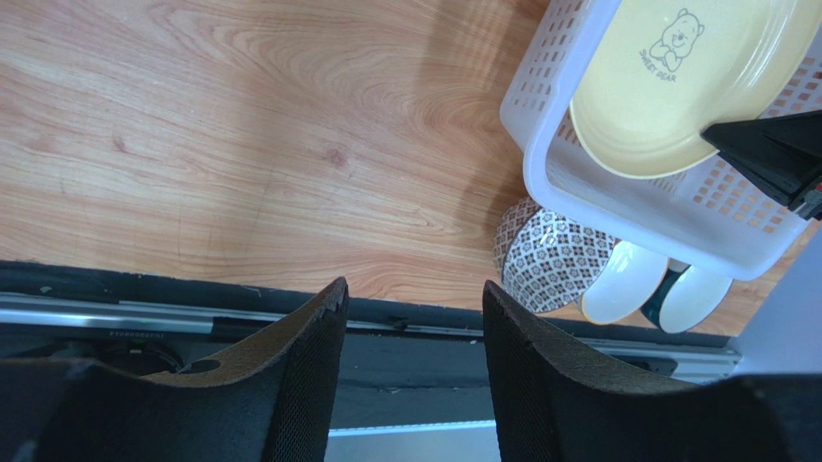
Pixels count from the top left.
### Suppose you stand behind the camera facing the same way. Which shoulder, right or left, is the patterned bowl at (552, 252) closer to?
right

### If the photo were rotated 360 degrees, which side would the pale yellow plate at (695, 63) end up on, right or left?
right

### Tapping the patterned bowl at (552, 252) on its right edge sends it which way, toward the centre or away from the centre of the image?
toward the centre

